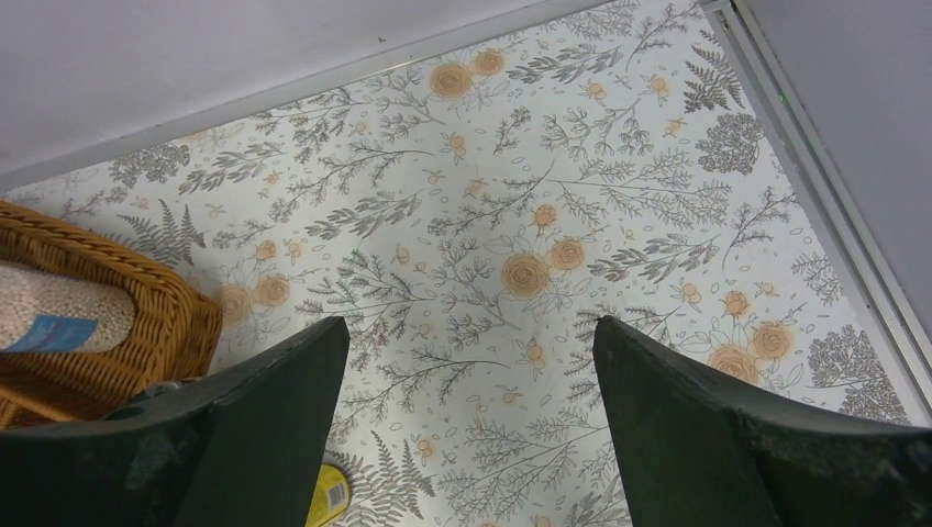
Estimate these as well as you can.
The along-axis distance from the fingertips to the yellow-labelled bottle @ (331, 491) works out to 0.5 inches.
Compared with the fingertips, the yellow-labelled bottle @ (331, 491) sits off to the side by 3.9 inches to the left.
